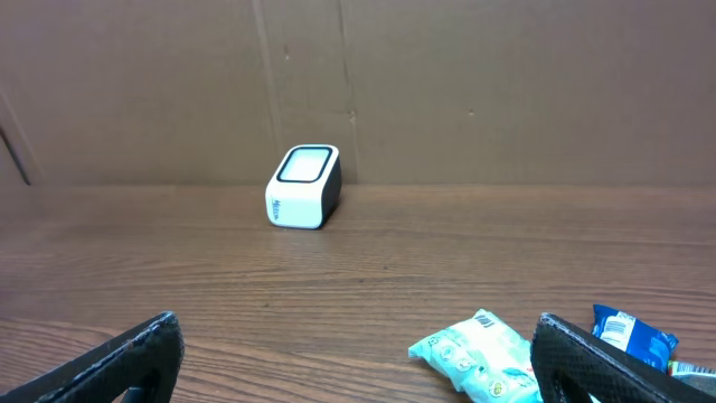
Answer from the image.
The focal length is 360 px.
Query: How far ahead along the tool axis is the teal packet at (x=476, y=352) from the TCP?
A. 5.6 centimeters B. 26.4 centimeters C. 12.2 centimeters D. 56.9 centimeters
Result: C
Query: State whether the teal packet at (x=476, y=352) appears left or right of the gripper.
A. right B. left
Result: A
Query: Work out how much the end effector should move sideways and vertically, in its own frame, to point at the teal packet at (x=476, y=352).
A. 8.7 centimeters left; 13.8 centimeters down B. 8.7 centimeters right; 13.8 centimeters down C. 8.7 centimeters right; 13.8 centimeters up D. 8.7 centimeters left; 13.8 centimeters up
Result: B
